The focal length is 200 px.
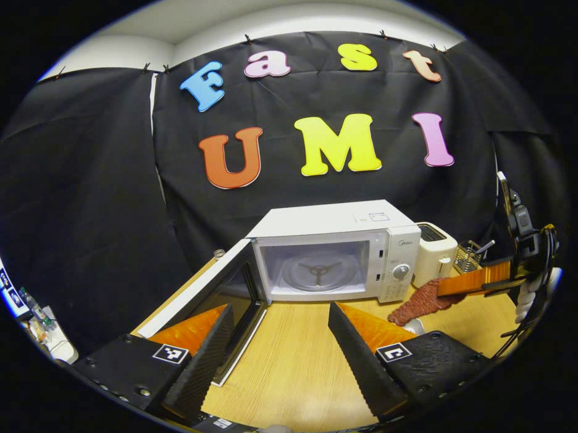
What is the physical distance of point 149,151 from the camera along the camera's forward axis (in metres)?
0.739

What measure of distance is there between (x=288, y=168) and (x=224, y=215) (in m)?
0.375

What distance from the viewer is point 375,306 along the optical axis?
1.408ft

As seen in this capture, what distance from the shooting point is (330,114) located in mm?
730

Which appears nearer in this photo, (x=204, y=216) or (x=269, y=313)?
(x=269, y=313)

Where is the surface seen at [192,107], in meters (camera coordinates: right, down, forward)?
(-0.476, -0.630, 0.765)

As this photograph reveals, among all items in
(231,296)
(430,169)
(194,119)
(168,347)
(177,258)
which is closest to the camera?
(168,347)

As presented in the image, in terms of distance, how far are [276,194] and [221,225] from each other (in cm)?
30.6

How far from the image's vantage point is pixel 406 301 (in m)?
0.416

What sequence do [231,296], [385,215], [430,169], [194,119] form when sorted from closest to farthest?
[231,296]
[385,215]
[430,169]
[194,119]

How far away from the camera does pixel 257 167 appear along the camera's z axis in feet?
2.670

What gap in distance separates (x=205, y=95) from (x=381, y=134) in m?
0.853

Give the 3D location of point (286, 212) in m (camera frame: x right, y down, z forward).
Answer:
(-0.007, -0.015, 0.626)

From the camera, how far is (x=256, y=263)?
0.463 metres

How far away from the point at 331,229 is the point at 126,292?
96.5cm

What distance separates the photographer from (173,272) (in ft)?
2.826

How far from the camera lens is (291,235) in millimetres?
413

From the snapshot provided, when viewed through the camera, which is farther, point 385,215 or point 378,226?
point 385,215

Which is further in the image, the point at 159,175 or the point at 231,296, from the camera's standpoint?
the point at 159,175

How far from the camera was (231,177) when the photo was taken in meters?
0.832

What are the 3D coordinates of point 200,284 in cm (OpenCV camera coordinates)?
(-14.5, 12.5, 28.3)

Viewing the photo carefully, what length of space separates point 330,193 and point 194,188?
62.1cm

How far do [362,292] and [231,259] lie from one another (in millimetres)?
341
